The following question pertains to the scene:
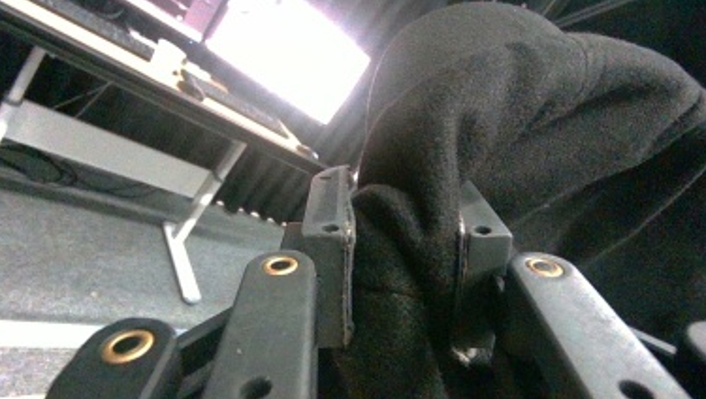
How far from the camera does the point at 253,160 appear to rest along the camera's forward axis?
2.303 metres

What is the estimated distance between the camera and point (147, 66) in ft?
3.502

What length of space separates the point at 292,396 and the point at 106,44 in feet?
4.263

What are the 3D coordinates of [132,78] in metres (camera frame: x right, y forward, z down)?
(-0.478, 0.874, -0.264)

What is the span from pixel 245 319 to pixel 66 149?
166.0 cm

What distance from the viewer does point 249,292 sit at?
0.067m

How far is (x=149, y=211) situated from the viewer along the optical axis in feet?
6.274

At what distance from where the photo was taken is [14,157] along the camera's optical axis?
1.609m

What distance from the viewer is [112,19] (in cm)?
123.2

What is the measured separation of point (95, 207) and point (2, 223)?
0.364 metres

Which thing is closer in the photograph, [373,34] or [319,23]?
[319,23]

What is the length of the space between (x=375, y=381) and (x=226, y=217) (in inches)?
94.84

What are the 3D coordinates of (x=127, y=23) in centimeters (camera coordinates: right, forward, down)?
(-73.3, 129.9, -57.1)

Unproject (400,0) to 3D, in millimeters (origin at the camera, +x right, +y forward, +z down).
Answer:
(231, 1981, -976)

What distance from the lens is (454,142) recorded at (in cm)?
8.8

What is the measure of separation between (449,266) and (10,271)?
5.050 feet

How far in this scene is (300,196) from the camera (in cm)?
263.6

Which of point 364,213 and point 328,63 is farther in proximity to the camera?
point 328,63

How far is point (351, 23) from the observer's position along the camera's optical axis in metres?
1.933

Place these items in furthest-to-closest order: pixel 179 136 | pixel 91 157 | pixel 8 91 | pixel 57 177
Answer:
pixel 179 136 → pixel 57 177 → pixel 91 157 → pixel 8 91

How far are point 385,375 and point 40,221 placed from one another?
1.751 metres

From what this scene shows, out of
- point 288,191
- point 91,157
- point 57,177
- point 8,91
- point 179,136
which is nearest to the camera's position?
point 8,91

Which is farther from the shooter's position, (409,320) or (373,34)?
(373,34)
